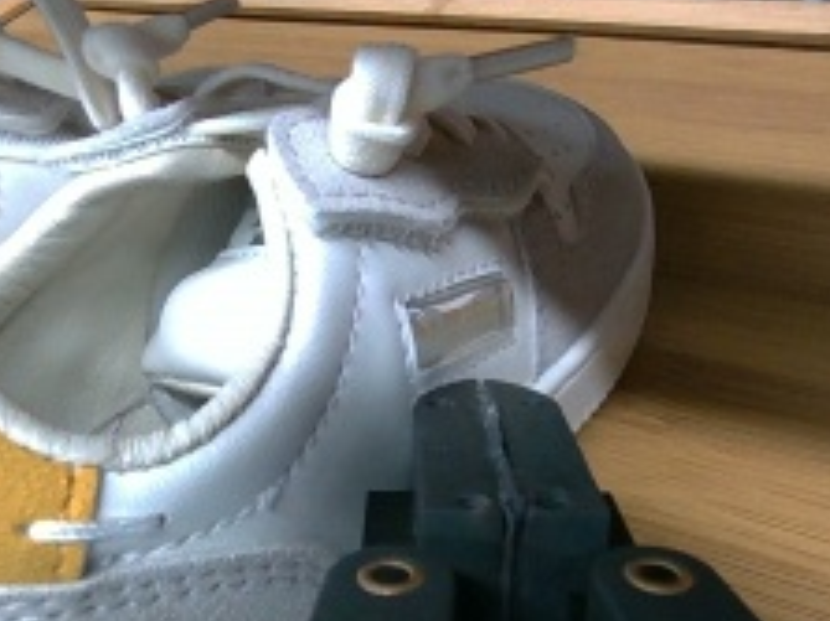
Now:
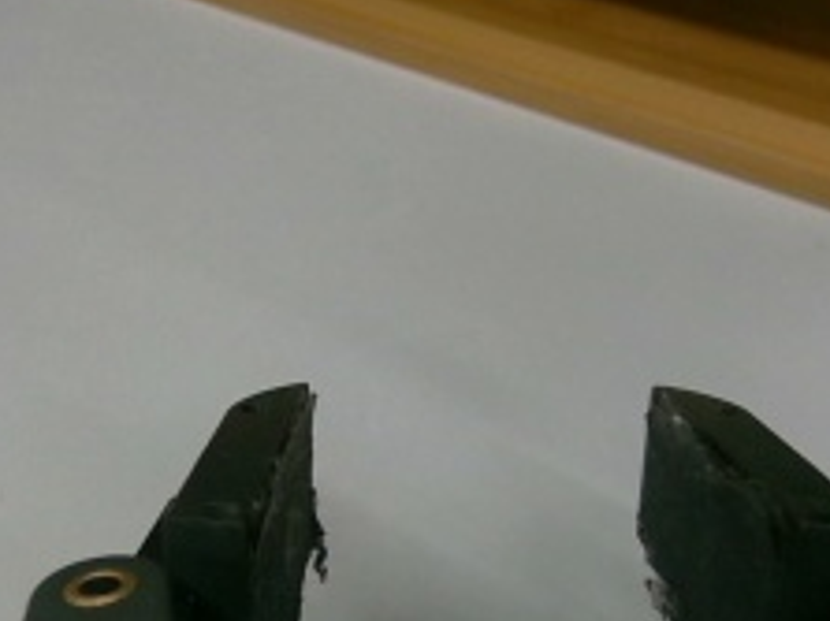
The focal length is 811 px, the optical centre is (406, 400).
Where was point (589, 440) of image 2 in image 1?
out of view
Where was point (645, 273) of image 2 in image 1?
out of view
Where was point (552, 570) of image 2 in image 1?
out of view
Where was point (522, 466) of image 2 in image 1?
out of view
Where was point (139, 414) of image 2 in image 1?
out of view
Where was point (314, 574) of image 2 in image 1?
out of view
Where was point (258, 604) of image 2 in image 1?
on the gripper
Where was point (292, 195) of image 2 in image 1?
out of view
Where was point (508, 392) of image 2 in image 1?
out of view
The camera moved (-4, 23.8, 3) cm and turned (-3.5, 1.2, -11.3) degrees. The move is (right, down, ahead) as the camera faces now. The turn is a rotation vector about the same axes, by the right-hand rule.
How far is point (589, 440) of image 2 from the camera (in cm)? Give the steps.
In image 1: out of view, so can't triangulate
Estimated depth ≈ 15.7 cm
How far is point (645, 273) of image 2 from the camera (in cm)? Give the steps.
In image 1: out of view, so can't triangulate
Estimated depth ≈ 18.6 cm
